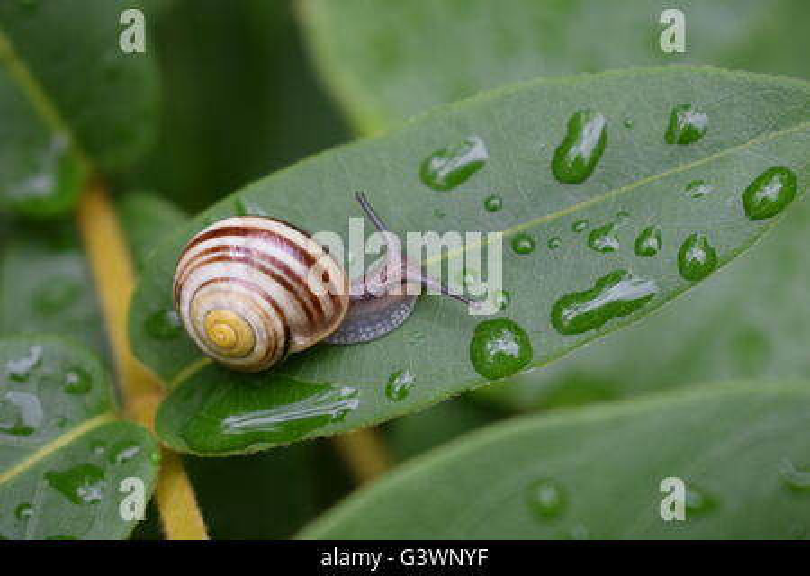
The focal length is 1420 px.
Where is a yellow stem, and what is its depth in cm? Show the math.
Position in the image: (125, 362)
Edge pixels: (89, 186), (186, 539)
Size in pixels = sqrt((186 - 89)^2 + (539 - 186)^2) = 366 px
Physical size ≈ 4.6 cm
Depth = focal length * physical size / size in pixels = 1420 * 4.6 / 366 = 17.8 cm
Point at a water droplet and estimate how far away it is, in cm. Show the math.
Position in the image: (294, 413)
Edge pixels: (220, 429), (357, 398)
Size in pixels = sqrt((357 - 220)^2 + (429 - 398)^2) = 140 px
Physical size ≈ 1.5 cm
Depth = focal length * physical size / size in pixels = 1420 * 1.5 / 140 = 15.2 cm
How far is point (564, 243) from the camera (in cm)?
15.1
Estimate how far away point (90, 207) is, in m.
0.197
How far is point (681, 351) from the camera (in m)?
0.216
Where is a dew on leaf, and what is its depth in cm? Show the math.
Position in the image: (602, 303)
Edge pixels: (551, 323), (654, 281)
Size in pixels = sqrt((654 - 551)^2 + (323 - 281)^2) = 111 px
Physical size ≈ 1.1 cm
Depth = focal length * physical size / size in pixels = 1420 * 1.1 / 111 = 14.1 cm
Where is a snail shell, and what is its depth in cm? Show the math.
Position in the image: (258, 292)
Edge pixels: (173, 285), (348, 297)
Size in pixels = sqrt((348 - 173)^2 + (297 - 285)^2) = 175 px
Physical size ≈ 2.0 cm
Depth = focal length * physical size / size in pixels = 1420 * 2.0 / 175 = 16.2 cm
